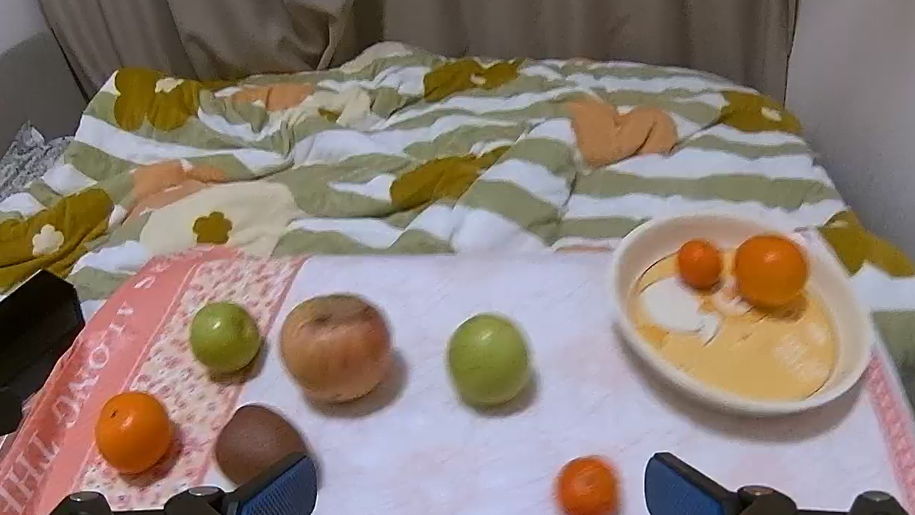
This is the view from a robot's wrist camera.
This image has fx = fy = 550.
Query: A caption banner slides in from one edge of the photo. From which edge, bottom or top, must it come to cover the green apple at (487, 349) before the orange at (135, 432)?
Result: top
Query: On a centred gripper, which side is a bumper pad against the plate at (655, 239) least needed, right or left?
Result: left
Query: Is it false or true that the orange at (135, 432) lies on the side of the green apple opposite the right?
Result: true
Query: If columns are counted from the image's left edge, is the orange at (135, 432)'s column number minus the green apple's positive or negative?
Result: negative
